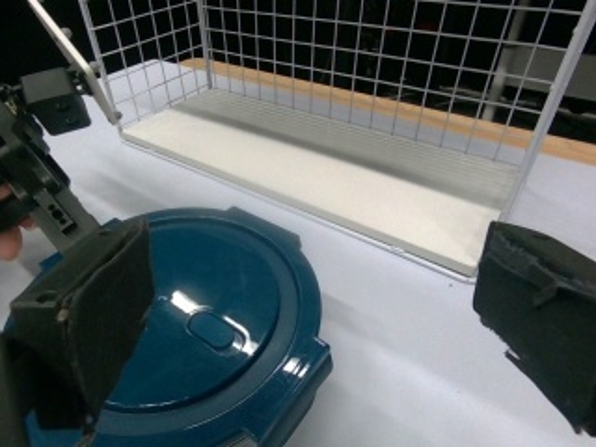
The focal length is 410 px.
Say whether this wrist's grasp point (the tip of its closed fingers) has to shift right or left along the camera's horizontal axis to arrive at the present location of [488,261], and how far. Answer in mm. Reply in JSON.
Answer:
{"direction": "right", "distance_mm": 40}

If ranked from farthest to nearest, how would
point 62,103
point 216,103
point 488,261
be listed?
point 216,103, point 62,103, point 488,261

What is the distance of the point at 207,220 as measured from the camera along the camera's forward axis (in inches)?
9.35

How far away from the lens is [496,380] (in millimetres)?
238

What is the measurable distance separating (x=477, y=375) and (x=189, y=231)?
18.6 centimetres

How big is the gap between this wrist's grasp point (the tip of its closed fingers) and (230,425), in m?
0.08

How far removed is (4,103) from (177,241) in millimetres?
130

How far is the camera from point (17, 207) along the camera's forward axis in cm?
24.2

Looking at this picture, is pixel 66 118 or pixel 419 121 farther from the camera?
pixel 419 121

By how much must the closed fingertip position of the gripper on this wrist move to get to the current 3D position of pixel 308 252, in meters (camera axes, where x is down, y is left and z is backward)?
(0.014, -0.006, -0.206)

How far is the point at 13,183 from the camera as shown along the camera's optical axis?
202 mm

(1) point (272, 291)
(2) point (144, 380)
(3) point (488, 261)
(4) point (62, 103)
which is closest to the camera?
(3) point (488, 261)

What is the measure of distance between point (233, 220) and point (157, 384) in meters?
0.10

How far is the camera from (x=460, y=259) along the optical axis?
294 millimetres

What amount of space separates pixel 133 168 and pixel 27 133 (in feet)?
0.59

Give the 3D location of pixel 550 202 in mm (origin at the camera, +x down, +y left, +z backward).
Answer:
(-20, -230, -382)

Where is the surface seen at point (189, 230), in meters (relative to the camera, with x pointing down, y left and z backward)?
(0.004, 0.063, -0.230)

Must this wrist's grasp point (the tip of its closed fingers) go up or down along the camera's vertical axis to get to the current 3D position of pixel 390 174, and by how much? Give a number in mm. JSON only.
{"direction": "up", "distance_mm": 54}

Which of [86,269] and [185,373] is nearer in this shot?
[86,269]

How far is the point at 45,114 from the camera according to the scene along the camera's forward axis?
250 millimetres

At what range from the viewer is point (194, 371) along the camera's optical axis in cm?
16.2

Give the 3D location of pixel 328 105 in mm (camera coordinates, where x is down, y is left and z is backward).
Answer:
(-147, -37, -506)

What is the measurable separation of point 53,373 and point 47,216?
0.18 meters

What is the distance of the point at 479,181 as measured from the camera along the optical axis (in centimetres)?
37.1

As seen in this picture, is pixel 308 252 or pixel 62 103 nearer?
pixel 62 103

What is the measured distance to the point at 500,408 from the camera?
0.23 m

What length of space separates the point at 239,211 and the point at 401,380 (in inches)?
5.40
